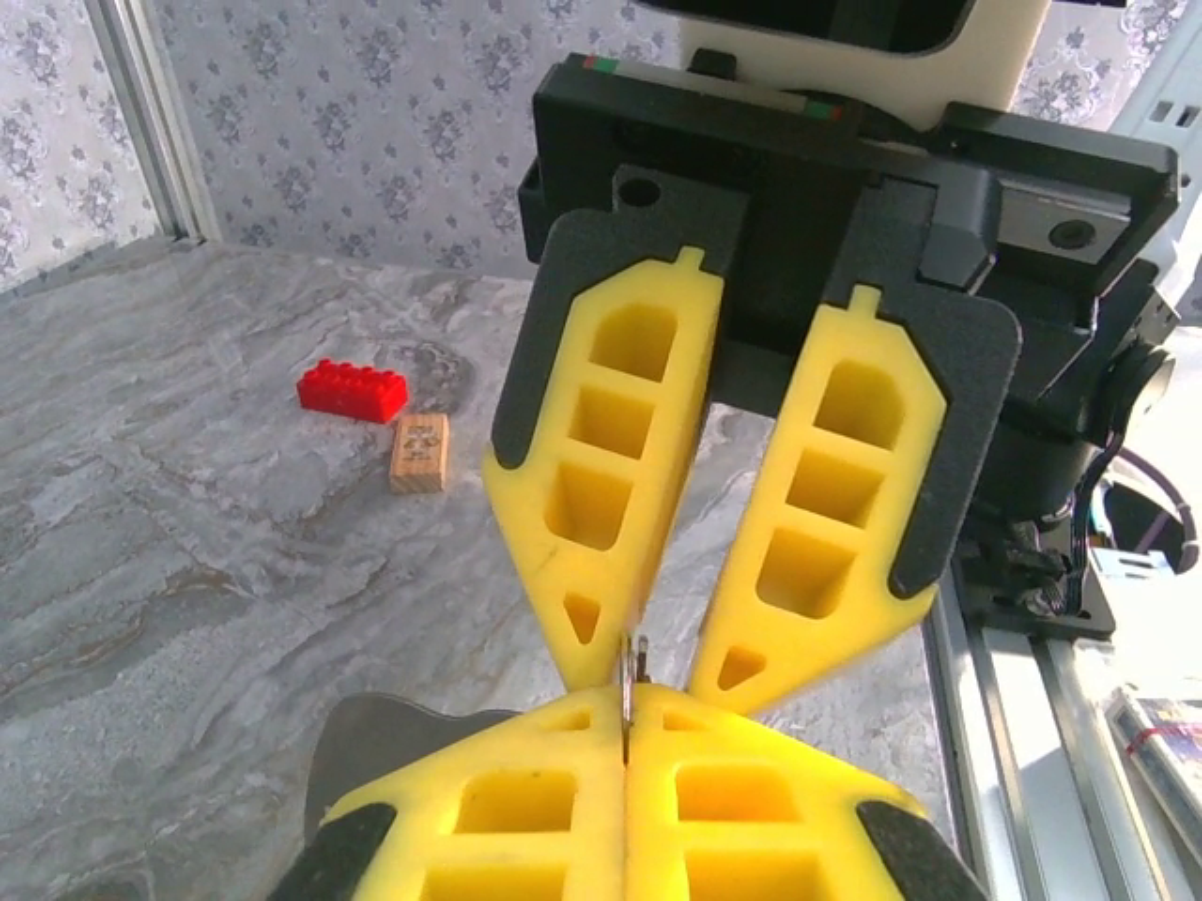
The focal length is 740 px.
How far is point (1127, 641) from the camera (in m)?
0.354
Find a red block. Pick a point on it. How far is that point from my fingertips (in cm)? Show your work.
Where the fingertips would meet: at (620, 728), depth ≈ 9.3 cm
Red block: at (361, 393), depth ≈ 47.3 cm
Ahead = object depth - fingertip depth = 47.3 - 9.3 = 38.0 cm
Right of the fingertips ≈ -16.1 cm
Down from the fingertips ≈ -7.3 cm
Total distance = √(ahead² + right² + down²) = √(38.0² + (-16.1)² + (-7.3)²) = 41.9 cm
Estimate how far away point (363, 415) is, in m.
0.479
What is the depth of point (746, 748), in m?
0.073
